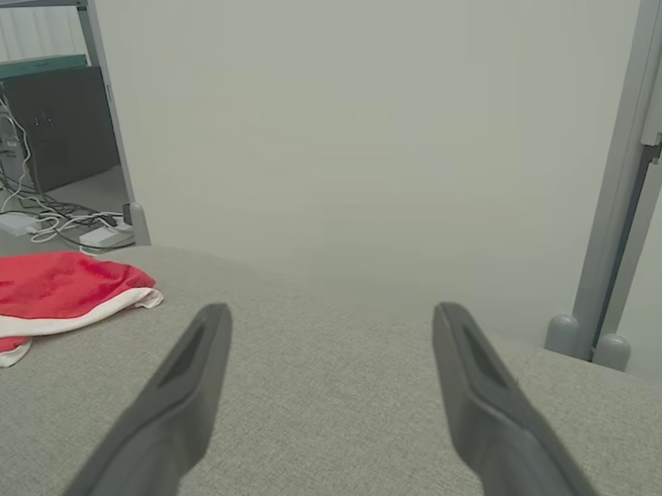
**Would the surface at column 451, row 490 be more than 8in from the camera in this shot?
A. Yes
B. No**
A

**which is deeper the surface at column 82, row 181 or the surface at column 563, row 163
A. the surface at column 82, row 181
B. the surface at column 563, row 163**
A

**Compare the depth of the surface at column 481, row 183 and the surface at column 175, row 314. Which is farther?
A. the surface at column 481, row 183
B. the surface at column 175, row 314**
A

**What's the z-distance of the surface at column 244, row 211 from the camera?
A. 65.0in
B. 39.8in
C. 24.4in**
B

